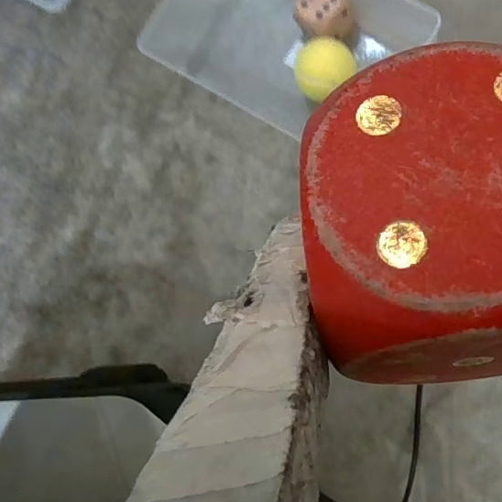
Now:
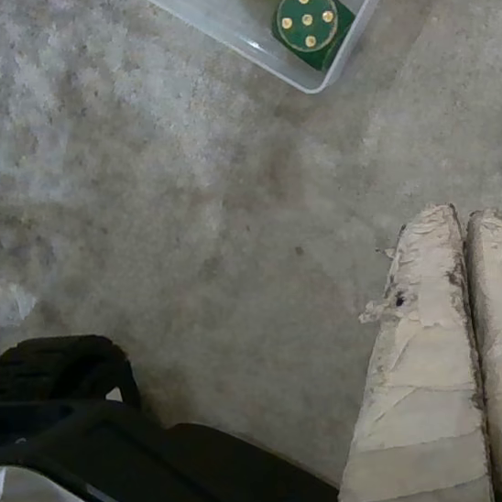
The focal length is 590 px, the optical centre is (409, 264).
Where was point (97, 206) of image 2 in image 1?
[171, 265]
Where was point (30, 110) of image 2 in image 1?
[130, 192]
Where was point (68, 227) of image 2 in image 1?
[144, 283]
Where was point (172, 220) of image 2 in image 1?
[230, 276]
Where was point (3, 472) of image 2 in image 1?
[114, 399]
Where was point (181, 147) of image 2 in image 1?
[243, 219]
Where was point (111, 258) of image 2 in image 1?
[176, 308]
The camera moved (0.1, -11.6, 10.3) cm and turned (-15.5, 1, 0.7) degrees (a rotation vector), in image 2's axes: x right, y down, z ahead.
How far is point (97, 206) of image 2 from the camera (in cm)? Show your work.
In image 1: (171, 265)
Lens distortion: small
Without the rotation = (171, 265) rotated by (15.5, -1, -0.7) degrees = (149, 104)
Disparity in y = 104 - 206 = -102 px
Pixels from centre = 104 - 264 = -160 px
Depth = (focal length * move down - pixels from centre * move ahead) / disparity = (590 * (-11.6) - (-160) * 10.3) / (-102) = (-6844 - (-1648)) / (-102) = -5196 / (-102) = 50.9 cm
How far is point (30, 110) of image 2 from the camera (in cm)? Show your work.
In image 1: (130, 192)
Lens distortion: small
Without the rotation = (130, 192) rotated by (15.5, -1, -0.7) degrees = (94, 23)
Disparity in y = 23 - 110 = -87 px
Pixels from centre = 23 - 264 = -241 px
Depth = (focal length * move down - pixels from centre * move ahead) / disparity = (590 * (-11.6) - (-241) * 10.3) / (-87) = (-6844 - (-2482.3)) / (-87) = -4361.7 / (-87) = 50.1 cm
